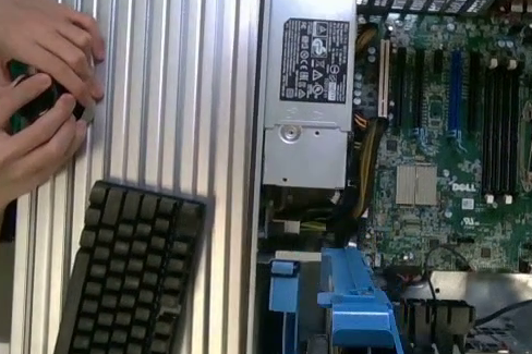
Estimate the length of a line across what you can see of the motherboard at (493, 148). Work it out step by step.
True size ≈ 28.4 cm
Endpoints: (493, 17), (493, 270)
Size in the image = 270 − 17 = 253 px
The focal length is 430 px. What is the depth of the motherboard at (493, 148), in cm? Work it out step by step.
Depth = focal length × true size / size in the image = 430 × 28.4 / 253 = 48.3 cm
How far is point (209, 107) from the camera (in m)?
0.489
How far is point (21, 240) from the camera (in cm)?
48.3
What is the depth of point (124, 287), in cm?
45.0
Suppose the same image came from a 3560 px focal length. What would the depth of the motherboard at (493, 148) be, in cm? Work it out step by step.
Depth = focal length × true size / size in the image = 3560 × 28.4 / 253 = 399.6 cm
